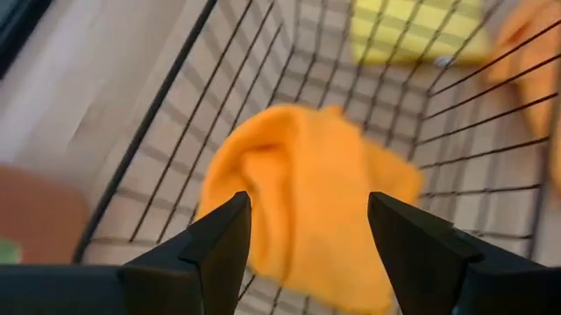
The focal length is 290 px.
[INFO] Euclidean distance to the yellow towel at x=316, y=197 from fingertips: 11 cm
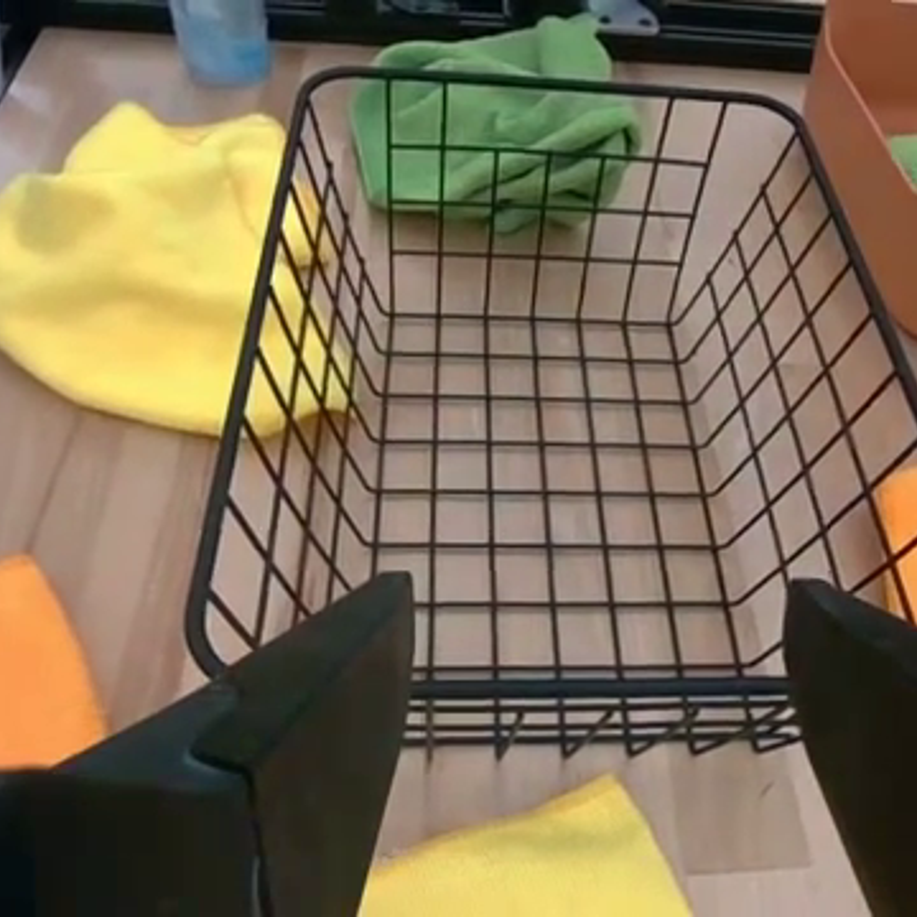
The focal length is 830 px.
[INFO] Euclidean distance to the yellow towel at x=108, y=258 from fingertips: 36 cm
